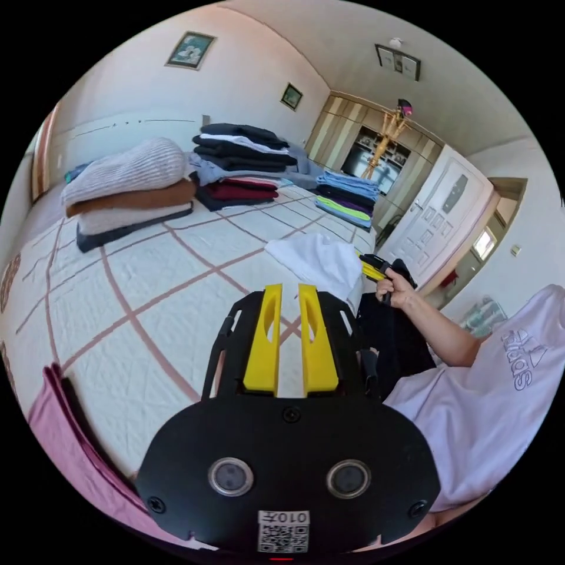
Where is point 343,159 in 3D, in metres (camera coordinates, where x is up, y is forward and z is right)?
(3.117, 3.098, 1.430)

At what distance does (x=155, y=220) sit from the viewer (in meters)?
0.38

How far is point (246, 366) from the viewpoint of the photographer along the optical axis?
69mm

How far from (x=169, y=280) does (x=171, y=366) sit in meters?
0.18

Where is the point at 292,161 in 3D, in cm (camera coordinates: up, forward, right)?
(57.1, 61.3, 3.9)

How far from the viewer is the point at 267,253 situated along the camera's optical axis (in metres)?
0.45

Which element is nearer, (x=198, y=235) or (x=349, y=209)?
(x=198, y=235)

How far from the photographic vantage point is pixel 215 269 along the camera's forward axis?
353 mm

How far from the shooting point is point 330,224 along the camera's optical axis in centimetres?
83.1

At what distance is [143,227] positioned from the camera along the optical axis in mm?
354

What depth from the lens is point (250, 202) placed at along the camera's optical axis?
0.66m

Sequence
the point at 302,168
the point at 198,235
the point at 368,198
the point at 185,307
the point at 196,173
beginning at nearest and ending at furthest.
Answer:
the point at 185,307, the point at 198,235, the point at 196,173, the point at 368,198, the point at 302,168

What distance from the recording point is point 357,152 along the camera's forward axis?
2.97m

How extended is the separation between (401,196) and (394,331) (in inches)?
159.80

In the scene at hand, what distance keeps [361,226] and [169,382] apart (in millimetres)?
1212

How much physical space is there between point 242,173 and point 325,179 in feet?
2.10

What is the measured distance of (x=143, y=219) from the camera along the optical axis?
34.0 centimetres

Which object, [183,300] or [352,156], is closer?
[183,300]

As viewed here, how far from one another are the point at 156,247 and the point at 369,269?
1.962 ft

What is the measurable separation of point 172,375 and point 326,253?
1.565 feet

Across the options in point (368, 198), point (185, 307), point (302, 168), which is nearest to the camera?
point (185, 307)

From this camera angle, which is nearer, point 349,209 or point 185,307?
point 185,307

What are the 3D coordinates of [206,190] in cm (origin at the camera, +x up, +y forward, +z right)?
(38.3, 54.0, -30.4)
